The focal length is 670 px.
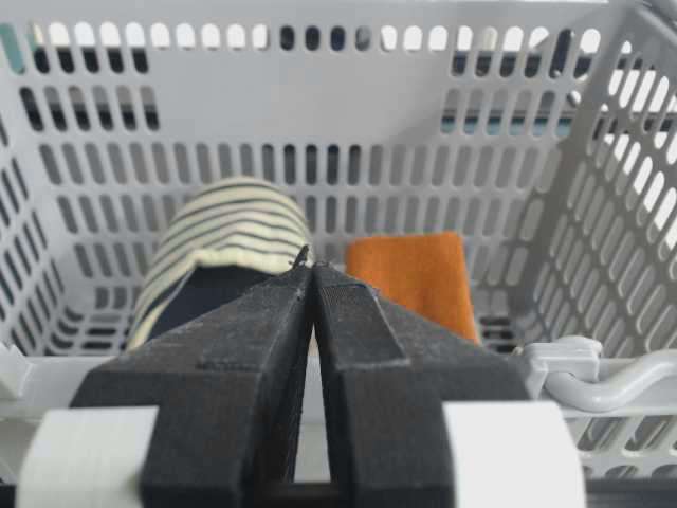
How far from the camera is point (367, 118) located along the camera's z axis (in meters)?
0.381

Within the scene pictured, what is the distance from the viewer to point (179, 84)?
0.361m
